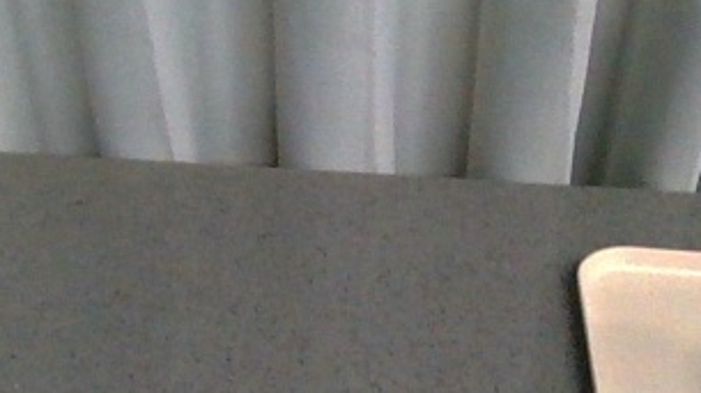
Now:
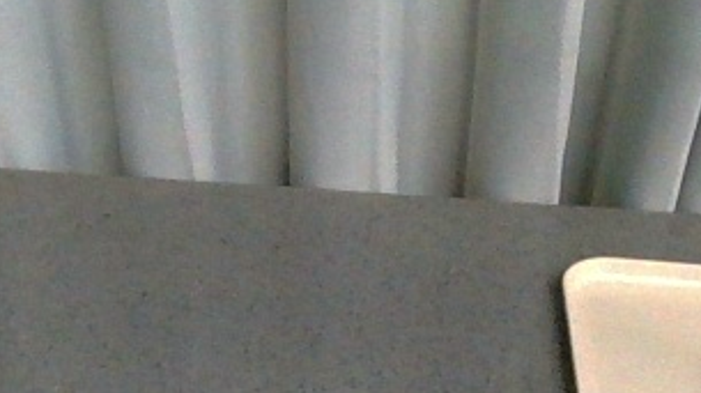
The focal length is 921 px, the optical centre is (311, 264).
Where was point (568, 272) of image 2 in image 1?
[583, 264]
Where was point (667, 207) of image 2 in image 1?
[689, 186]
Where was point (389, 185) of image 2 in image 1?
[386, 158]
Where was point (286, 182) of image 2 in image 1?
[274, 159]
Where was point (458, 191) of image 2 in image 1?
[461, 164]
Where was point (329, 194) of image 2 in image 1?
[321, 176]
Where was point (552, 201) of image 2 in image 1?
[564, 178]
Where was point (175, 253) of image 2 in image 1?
[152, 246]
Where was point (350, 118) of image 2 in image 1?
[342, 94]
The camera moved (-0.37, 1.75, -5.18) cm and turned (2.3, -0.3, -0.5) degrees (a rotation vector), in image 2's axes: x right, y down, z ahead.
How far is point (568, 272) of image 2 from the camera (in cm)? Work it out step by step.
Match in image 1: (583, 264)
Lens distortion: small
Without the rotation = (583, 264) rotated by (-2.3, 0.3, 0.5) degrees = (588, 303)
Disparity in y = 303 − 272 = 31 px
Pixels from centre = 303 − 264 = 39 px
Depth = (focal length × move down − pixels from centre × move ahead) ÷ disparity = (921 × 1.75 − 39 × (-5.18)) ÷ 31 = (1611.75 − (-202.02)) ÷ 31 = 1813.77 ÷ 31 = 58.5 cm
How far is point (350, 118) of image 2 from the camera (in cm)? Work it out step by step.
Match in image 1: (342, 94)
Lens distortion: small
Without the rotation = (342, 94) rotated by (-2.3, 0.3, 0.5) degrees = (348, 132)
Disparity in y = 132 − 118 = 14 px
Pixels from centre = 132 − 264 = -132 px
Depth = (focal length × move down − pixels from centre × move ahead) ÷ disparity = (921 × 1.75 − (-132) × (-5.18)) ÷ 14 = (1611.75 − 683.76) ÷ 14 = 927.99 ÷ 14 = 66.3 cm
